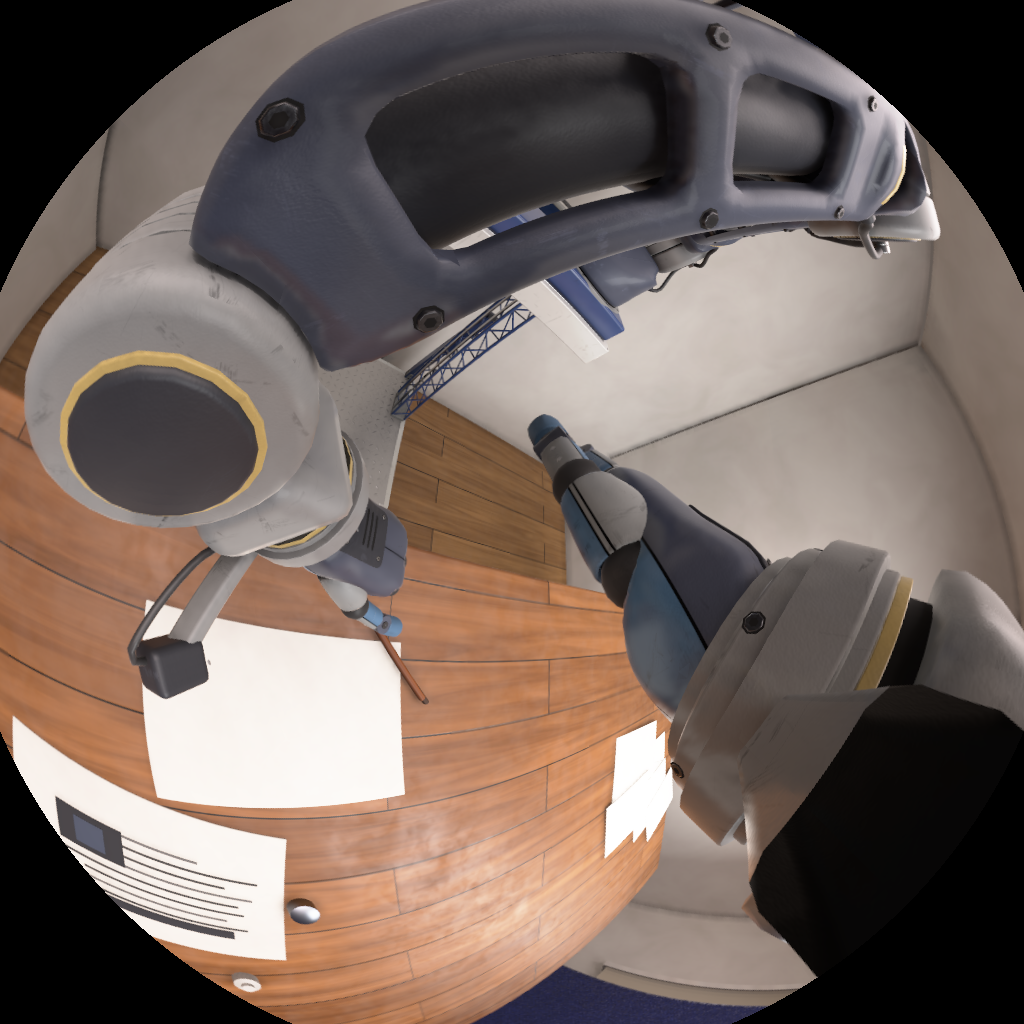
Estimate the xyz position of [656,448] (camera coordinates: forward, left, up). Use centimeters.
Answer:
(183.0, -85.1, 37.4)

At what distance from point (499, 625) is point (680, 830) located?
170.5cm

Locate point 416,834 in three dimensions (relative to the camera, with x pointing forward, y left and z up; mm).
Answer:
(300, 133, -450)

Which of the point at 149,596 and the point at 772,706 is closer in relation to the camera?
the point at 772,706

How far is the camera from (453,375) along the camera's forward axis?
3.228 ft

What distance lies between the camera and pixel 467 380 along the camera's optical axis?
1.472 m

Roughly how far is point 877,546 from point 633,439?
147.7 cm

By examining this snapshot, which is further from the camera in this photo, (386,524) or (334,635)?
(334,635)

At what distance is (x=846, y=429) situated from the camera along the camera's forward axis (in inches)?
40.27

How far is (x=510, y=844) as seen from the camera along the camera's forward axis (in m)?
0.389

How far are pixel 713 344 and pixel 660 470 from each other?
0.794 meters

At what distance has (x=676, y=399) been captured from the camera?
1516 millimetres

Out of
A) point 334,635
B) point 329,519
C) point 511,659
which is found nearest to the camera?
point 329,519

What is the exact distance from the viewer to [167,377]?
2.7 centimetres

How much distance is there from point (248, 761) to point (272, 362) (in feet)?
1.349

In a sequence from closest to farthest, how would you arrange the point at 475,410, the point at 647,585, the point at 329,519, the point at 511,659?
the point at 647,585
the point at 329,519
the point at 511,659
the point at 475,410

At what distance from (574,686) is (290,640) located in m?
0.553

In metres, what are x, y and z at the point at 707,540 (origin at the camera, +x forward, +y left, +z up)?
(0.064, -0.042, -0.006)

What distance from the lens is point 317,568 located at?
0.144 metres

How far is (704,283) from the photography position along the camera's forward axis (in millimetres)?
893

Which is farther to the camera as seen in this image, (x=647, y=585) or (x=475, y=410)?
(x=475, y=410)

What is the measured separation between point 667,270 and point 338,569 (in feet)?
1.718

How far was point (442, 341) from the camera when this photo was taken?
125.0 centimetres
